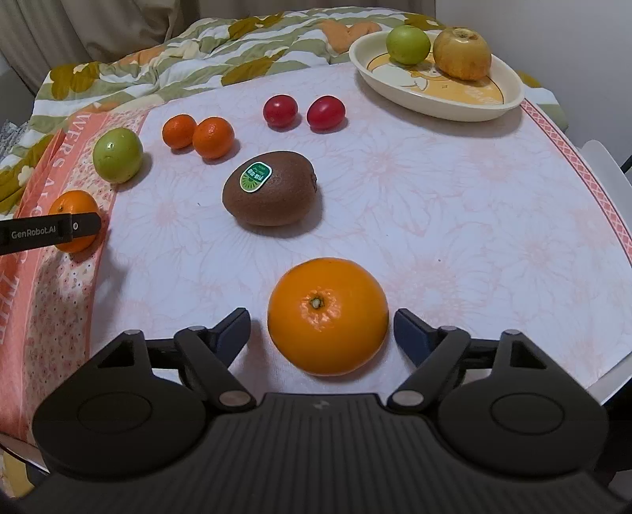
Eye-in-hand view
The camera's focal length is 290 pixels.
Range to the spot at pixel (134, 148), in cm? 22.4
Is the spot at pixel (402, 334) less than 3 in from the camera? No
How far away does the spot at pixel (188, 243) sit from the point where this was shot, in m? 0.199
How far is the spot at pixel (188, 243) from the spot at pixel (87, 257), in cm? 11.1
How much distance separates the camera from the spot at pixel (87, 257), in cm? 20.2
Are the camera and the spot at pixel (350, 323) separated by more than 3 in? Yes
